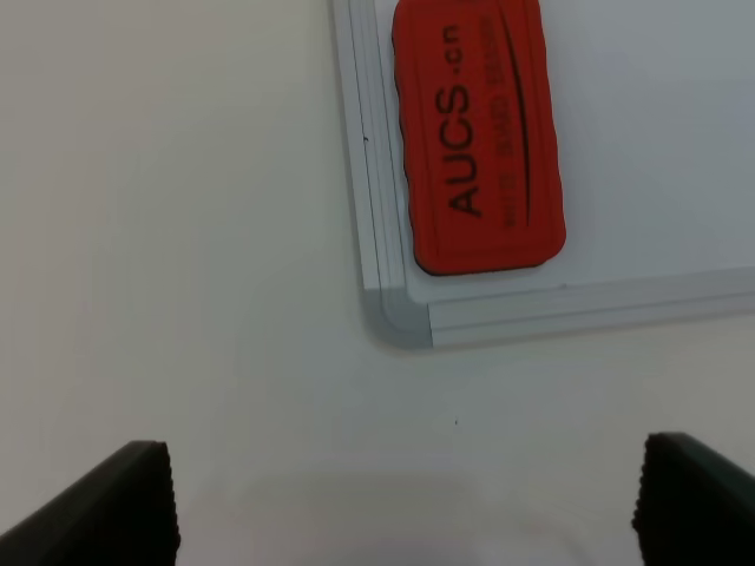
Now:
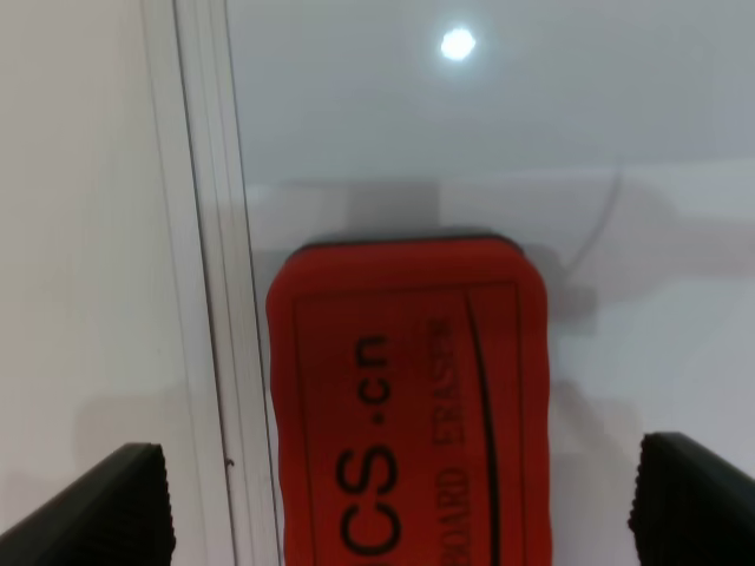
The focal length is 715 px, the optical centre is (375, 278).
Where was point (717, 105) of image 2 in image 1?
out of view
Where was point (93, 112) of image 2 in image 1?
out of view
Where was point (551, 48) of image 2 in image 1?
out of view
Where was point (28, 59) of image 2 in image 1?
out of view
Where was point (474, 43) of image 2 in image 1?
out of view
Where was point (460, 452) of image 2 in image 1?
[501, 87]
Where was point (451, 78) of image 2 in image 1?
out of view
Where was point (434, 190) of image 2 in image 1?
out of view
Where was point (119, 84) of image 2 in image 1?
out of view
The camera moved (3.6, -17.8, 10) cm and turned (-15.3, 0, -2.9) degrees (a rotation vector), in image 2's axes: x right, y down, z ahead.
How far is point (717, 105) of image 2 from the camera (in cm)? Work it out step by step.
In image 1: out of view, so can't triangulate
Depth ≈ 15.7 cm
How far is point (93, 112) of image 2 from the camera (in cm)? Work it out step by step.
In image 1: out of view, so can't triangulate
Depth ≈ 15.4 cm
